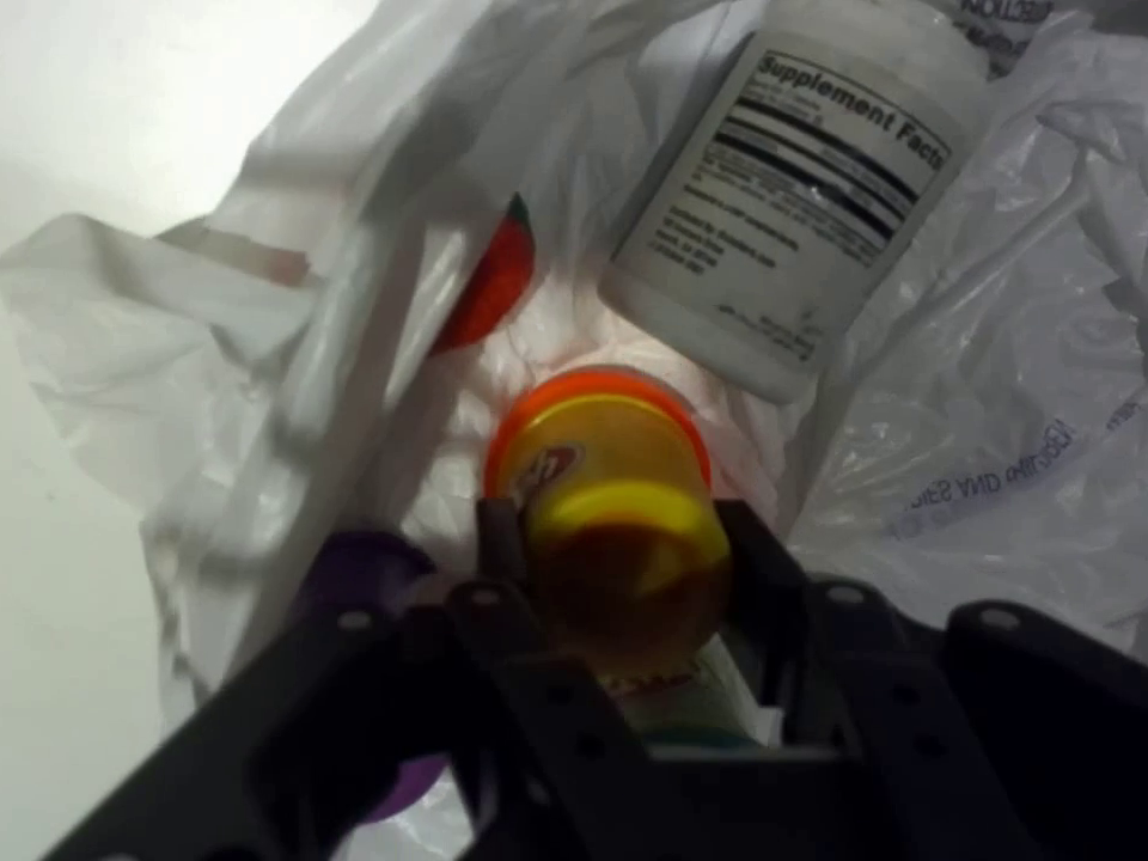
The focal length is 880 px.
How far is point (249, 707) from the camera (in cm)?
10.1
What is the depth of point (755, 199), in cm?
15.1
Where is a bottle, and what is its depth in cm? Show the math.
Location: (799, 196)
Endpoints: (704, 116), (907, 243)
Size in the image = sqrt((907 - 704)^2 + (243 - 116)^2) = 239 px
Physical size ≈ 4.2 cm
Depth = focal length * physical size / size in the image = 880 * 4.2 / 239 = 15.5 cm
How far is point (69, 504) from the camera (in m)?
0.23
